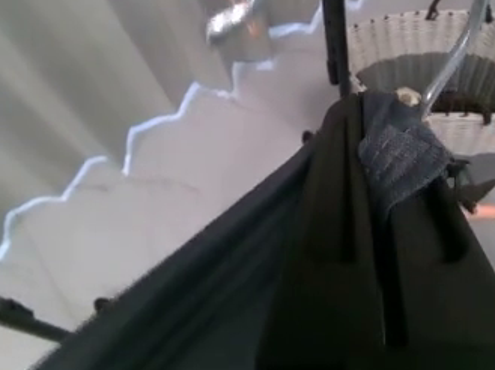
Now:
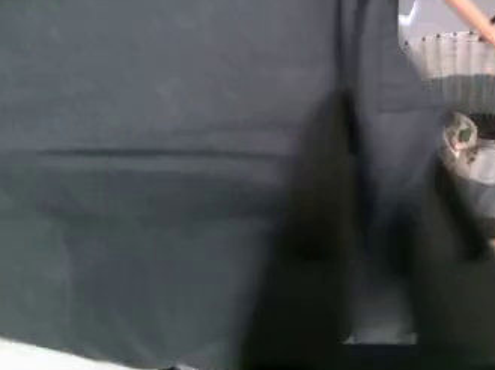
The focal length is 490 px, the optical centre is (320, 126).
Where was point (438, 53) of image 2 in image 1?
[387, 34]
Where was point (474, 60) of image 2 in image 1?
[423, 39]
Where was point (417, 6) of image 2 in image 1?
out of view
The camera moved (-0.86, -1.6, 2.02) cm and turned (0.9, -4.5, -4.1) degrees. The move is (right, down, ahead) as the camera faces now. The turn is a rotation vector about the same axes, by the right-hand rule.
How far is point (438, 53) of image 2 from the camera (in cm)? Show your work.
Same point in image 1: (387, 34)
Lens distortion: small
With the camera's turn undone = (387, 34) rotated by (-0.9, 4.5, 4.1) degrees = (433, 47)
Shift in y = 47 - 53 = -6 px, too small to triangulate
Depth by eye ≈ 113.1 cm
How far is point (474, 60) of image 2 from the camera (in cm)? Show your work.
Same point in image 1: (423, 39)
Lens distortion: small
With the camera's turn undone = (423, 39) rotated by (-0.9, 4.5, 4.1) degrees = (469, 54)
Shift in y = 54 - 60 = -6 px, too small to triangulate
Depth by eye ≈ 114.9 cm
